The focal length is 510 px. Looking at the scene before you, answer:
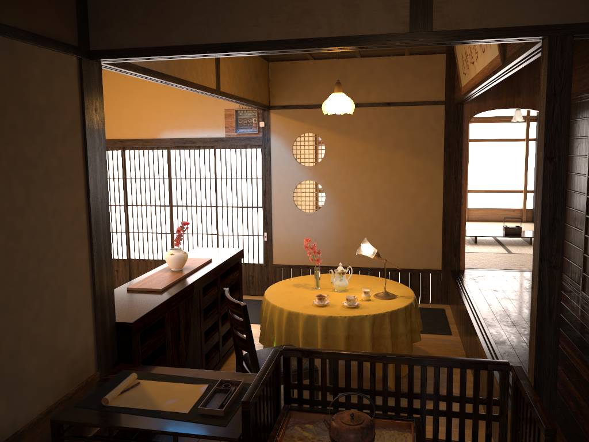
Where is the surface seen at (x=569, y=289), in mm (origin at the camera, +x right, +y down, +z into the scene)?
(2899, 875, 5382)

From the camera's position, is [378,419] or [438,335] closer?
[378,419]

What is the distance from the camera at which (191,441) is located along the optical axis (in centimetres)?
268

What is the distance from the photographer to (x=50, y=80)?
2.42 metres

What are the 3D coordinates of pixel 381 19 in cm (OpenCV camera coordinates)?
(41, -88, 239)

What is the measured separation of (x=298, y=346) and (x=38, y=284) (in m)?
2.17

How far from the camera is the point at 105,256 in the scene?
286 cm

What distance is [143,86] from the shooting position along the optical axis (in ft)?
22.3

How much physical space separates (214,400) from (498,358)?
2248mm

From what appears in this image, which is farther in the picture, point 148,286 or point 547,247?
point 148,286

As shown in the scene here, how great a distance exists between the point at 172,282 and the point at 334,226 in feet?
10.2

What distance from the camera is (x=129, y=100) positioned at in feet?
22.5

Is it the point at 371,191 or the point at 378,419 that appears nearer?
the point at 378,419

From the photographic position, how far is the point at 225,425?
86.8 inches

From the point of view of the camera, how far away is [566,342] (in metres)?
3.94

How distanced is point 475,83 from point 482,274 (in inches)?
104

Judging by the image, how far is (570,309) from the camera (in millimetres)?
4712

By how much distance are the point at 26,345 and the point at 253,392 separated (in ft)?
3.42

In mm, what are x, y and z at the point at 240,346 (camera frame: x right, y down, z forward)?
(-375, 968, 3516)

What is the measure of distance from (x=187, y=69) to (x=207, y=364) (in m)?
2.38

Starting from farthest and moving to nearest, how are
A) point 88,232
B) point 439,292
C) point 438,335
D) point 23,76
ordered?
point 439,292
point 438,335
point 88,232
point 23,76

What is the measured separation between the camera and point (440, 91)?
19.9ft

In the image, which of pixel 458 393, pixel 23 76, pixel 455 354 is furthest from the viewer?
pixel 455 354
